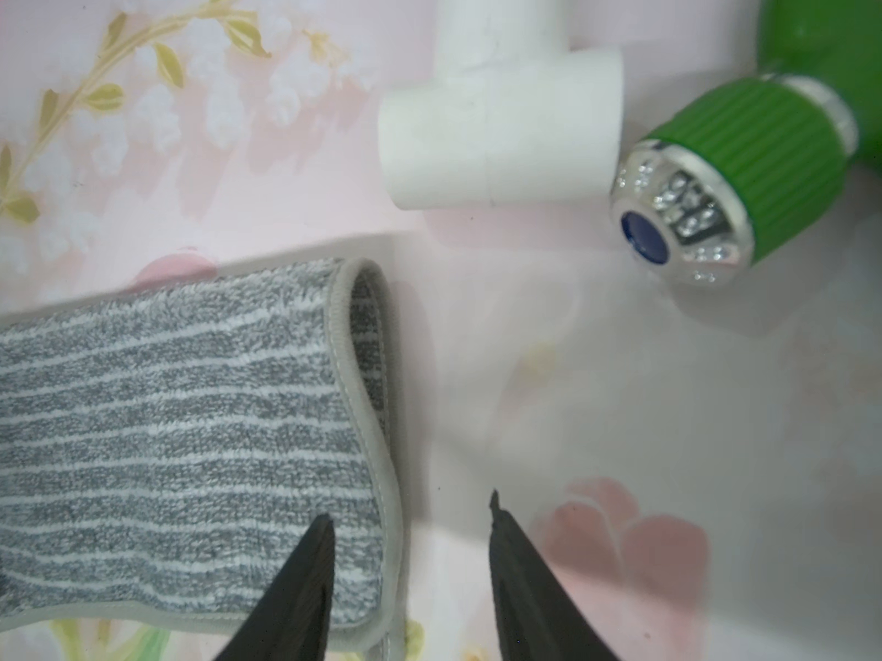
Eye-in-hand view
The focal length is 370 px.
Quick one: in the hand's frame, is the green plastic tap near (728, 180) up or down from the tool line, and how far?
It's 79 millimeters up in the gripper's frame.

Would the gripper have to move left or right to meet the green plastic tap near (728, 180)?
My answer: right.

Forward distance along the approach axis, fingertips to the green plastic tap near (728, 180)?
It's 17 millimeters.

